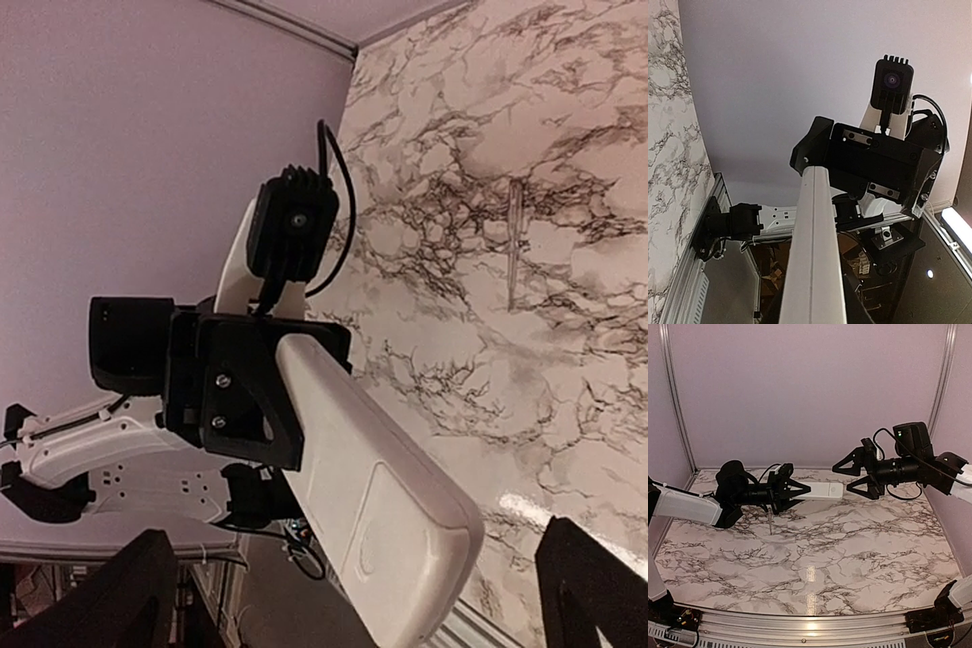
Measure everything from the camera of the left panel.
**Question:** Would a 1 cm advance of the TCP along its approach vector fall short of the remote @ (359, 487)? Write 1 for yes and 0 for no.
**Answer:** 1

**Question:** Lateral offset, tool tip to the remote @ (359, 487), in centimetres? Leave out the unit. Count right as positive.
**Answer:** 0.1

